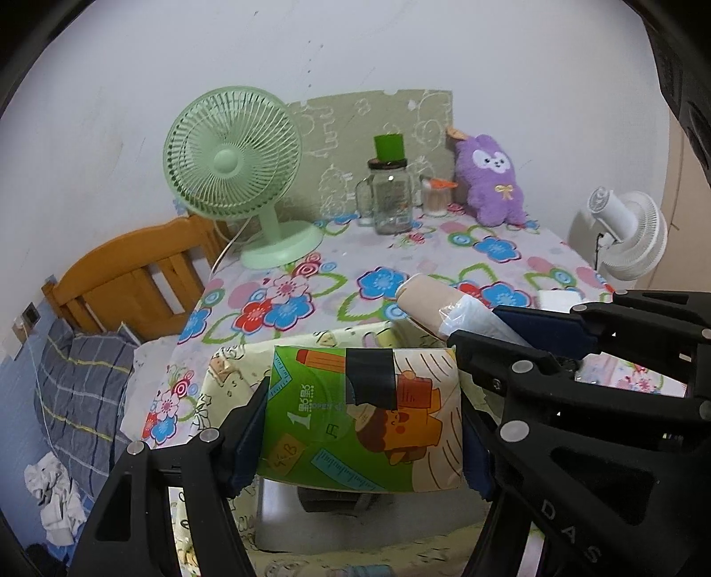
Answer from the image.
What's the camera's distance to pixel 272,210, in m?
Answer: Approximately 0.47 m.
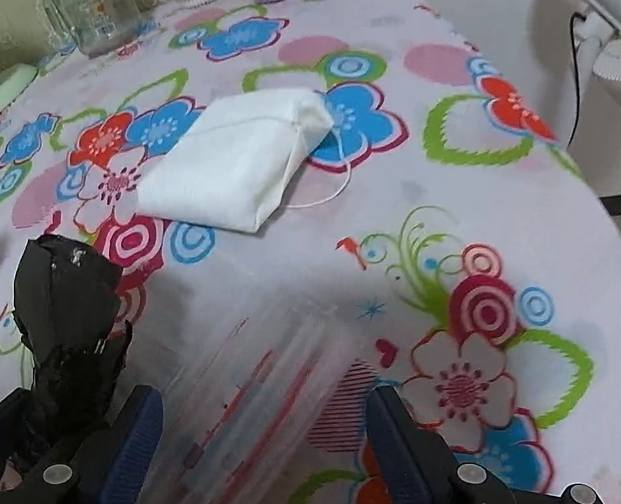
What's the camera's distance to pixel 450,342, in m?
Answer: Approximately 0.14 m.
